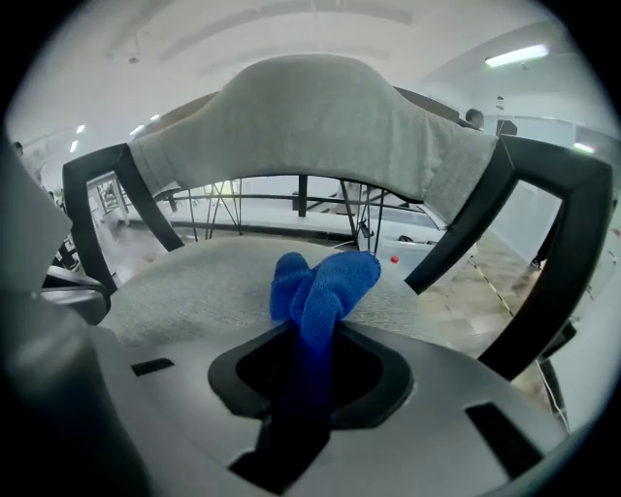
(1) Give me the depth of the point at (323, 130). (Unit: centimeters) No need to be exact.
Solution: Close to 22 centimeters.
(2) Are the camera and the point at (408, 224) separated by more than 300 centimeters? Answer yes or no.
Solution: no
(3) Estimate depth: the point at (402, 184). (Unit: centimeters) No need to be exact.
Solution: I'd say 19 centimeters.
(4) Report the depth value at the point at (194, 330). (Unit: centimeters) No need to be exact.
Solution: That's 10 centimeters.
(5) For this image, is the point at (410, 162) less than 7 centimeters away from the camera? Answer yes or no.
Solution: no
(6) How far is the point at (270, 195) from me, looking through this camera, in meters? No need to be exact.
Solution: About 1.05 meters from the camera.
